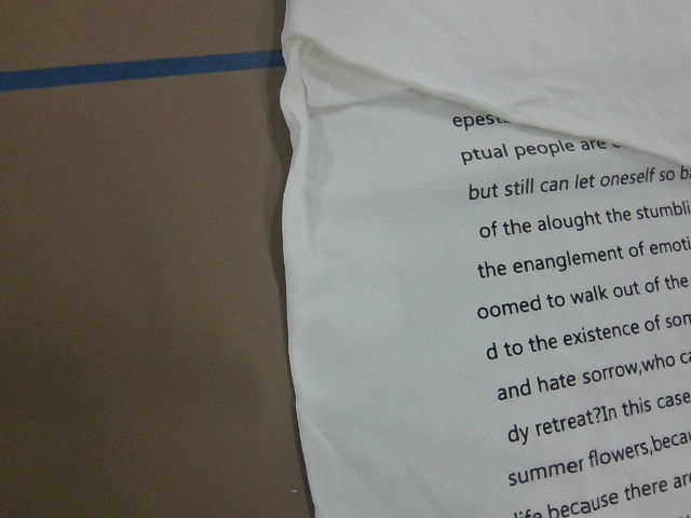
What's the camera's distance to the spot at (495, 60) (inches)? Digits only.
11.8
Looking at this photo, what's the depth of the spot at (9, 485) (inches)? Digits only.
8.8
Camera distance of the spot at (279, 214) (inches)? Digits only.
10.4
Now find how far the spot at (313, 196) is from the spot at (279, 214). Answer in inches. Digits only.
0.8
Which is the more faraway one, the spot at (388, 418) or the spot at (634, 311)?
spot at (634, 311)
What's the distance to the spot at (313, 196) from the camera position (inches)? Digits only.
10.5
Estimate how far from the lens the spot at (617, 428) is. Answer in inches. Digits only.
11.3
